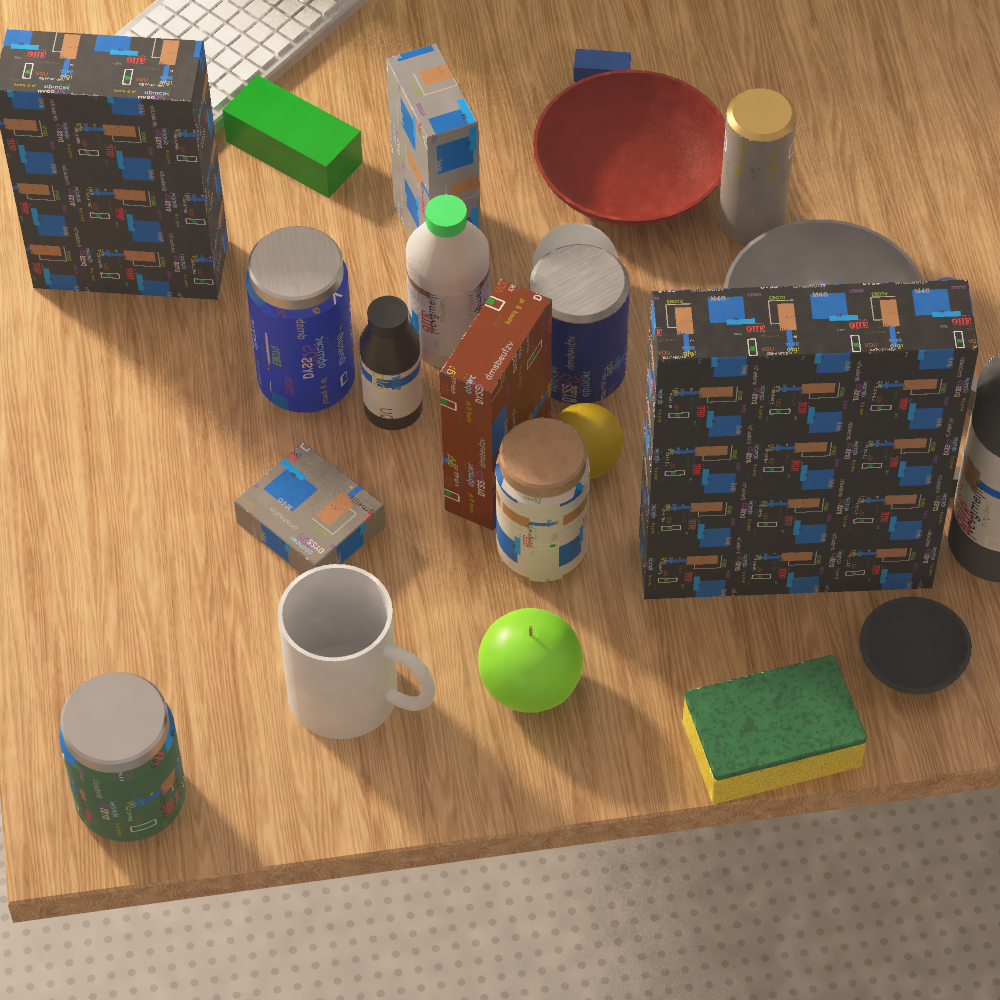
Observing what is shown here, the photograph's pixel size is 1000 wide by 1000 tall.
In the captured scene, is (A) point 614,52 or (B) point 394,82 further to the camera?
(A) point 614,52

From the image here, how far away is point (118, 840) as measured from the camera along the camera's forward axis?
219.3 centimetres

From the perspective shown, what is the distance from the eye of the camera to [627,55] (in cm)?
258.4

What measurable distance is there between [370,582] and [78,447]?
31.1cm

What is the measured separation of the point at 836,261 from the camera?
247.2cm

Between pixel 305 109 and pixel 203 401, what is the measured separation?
271 millimetres

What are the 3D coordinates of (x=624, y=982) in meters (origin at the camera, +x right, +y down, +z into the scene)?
(0.113, 0.439, 2.888)

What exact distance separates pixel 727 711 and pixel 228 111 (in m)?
0.670

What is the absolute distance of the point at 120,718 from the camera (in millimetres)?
2128

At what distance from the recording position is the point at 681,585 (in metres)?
2.295

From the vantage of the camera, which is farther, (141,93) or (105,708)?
(141,93)

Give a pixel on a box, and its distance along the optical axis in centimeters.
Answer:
(430,136), 233.2 centimeters

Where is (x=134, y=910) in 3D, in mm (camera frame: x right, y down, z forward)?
(-338, 380, 2932)

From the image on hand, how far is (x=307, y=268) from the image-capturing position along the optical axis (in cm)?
230.3

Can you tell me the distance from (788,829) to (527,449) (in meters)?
0.855

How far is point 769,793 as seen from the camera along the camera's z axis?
2218 millimetres

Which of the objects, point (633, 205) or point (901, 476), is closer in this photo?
point (901, 476)

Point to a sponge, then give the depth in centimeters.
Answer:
(773, 729), 220.0 centimeters

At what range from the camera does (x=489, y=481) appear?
2.292 meters
